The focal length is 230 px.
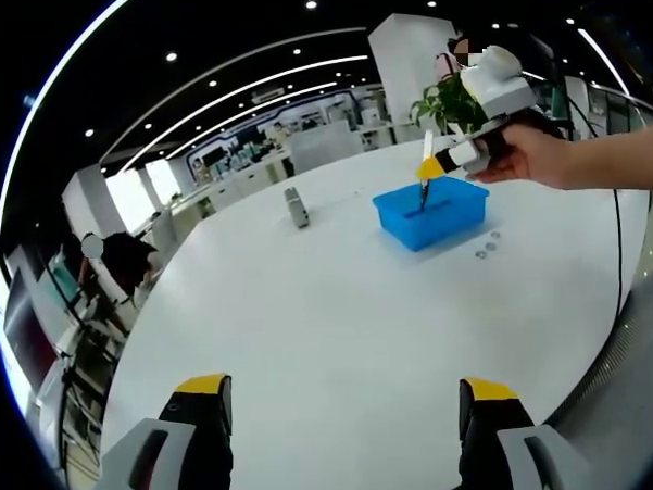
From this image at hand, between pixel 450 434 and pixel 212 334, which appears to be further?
pixel 212 334

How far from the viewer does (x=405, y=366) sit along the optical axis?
0.587 ft

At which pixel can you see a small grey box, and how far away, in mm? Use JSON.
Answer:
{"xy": [299, 209], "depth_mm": 486}

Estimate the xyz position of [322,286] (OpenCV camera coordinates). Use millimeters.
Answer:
(-6, 58, 317)

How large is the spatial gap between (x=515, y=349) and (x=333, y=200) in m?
0.529

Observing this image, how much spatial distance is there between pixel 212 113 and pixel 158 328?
6.117 metres

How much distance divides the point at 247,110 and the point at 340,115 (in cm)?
301.8

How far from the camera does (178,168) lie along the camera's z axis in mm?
4761

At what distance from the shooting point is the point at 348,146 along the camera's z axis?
158.6 centimetres

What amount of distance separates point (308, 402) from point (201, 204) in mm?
3707

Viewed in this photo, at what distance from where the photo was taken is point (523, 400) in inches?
3.98

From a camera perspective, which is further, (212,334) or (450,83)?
(450,83)

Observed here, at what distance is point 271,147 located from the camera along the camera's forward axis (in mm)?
5094

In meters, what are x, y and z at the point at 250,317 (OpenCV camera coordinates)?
(-0.113, 0.103, 0.311)

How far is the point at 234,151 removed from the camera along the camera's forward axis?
4.966 meters

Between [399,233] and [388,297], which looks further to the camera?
[399,233]

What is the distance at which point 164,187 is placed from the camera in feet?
14.840

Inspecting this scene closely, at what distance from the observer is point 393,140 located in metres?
3.493
